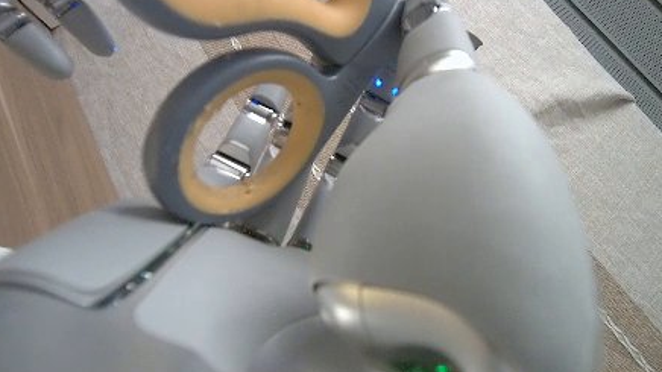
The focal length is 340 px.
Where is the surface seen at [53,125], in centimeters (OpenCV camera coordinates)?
(-37.1, -7.7, 48.1)

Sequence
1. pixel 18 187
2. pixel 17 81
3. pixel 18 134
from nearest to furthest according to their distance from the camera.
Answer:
pixel 18 187 < pixel 18 134 < pixel 17 81

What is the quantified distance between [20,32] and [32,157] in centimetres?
31.8

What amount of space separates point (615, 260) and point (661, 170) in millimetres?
177

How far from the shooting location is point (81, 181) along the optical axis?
47.2cm

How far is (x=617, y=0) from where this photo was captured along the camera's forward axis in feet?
3.470

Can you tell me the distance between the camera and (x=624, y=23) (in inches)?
42.06

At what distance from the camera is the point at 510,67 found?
577mm

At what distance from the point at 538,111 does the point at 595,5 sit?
95.6 cm

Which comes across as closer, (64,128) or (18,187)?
(18,187)

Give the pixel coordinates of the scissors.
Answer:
[261,63]

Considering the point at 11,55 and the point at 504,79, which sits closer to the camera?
the point at 11,55

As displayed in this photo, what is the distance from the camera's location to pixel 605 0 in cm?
108.4

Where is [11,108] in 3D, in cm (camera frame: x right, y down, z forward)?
(-36.5, -8.4, 41.3)

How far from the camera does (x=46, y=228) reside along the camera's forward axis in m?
0.366

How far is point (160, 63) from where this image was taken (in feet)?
1.985

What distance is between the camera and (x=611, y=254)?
0.498m

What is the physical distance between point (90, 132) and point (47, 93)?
2.94 inches
